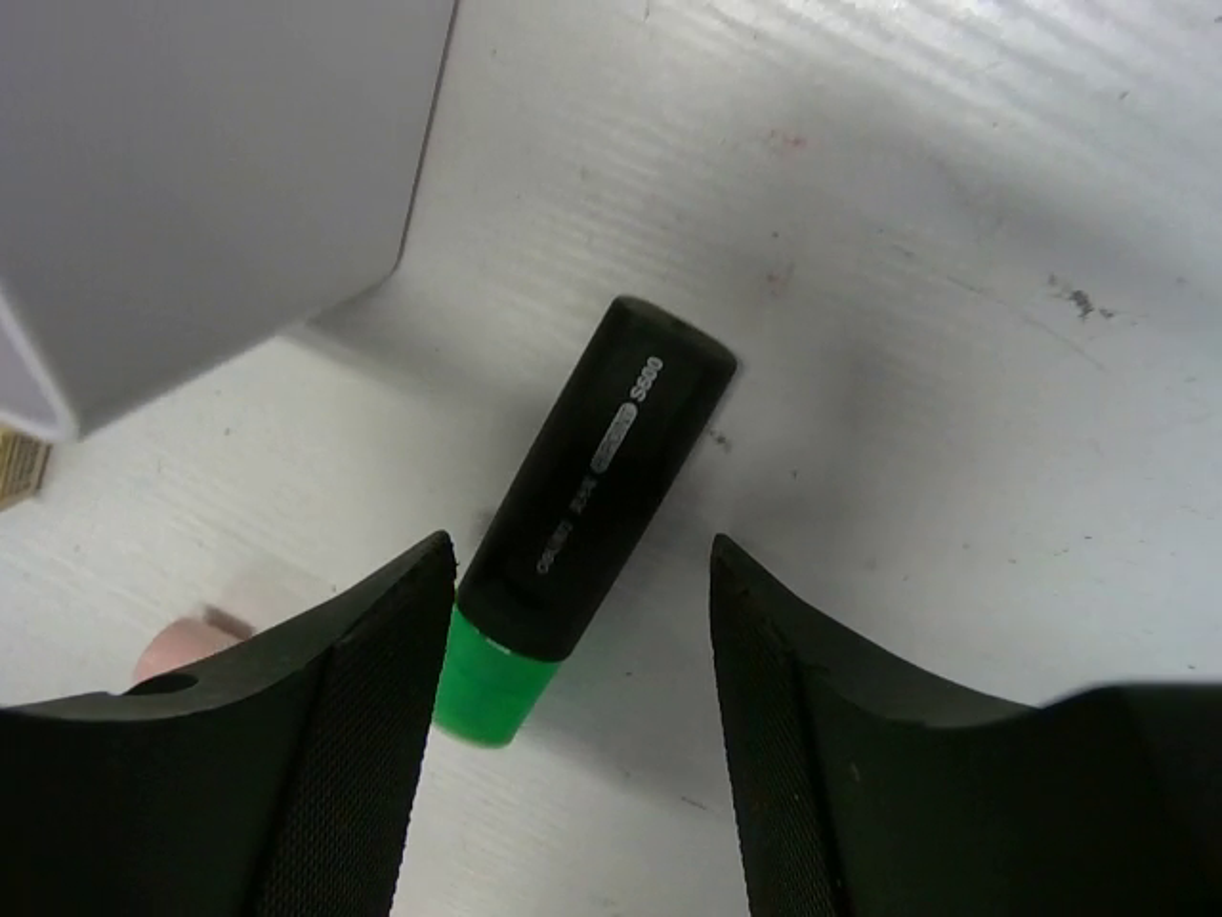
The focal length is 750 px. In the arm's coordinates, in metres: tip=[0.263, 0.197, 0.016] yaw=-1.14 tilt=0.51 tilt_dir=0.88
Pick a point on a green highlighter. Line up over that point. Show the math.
Green highlighter: pixel (652, 377)
Going straight down, the gripper lands at: (579, 553)
Offset right in the image ≈ 0.015 m
Offset up in the image ≈ 0.039 m
Image right, in the arm's axes = (cos(yaw), sin(yaw)) = (cos(-1.14), sin(-1.14)) = (0.418, -0.909)
Image up, in the arm's axes = (-sin(yaw), cos(yaw)) = (0.909, 0.418)
Move = offset right × image right + offset up × image up = 0.015 × (0.418, -0.909) + 0.039 × (0.909, 0.418) = (0.042, 0.003) m
New position = tip + move = (0.263, 0.197) + (0.042, 0.003) = (0.305, 0.200) m
Length of the move = √(0.042² + 0.003²) = 0.042 m
Lined up to begin with (within 0.02 m)? 0.042 ≥ 0.02, so no
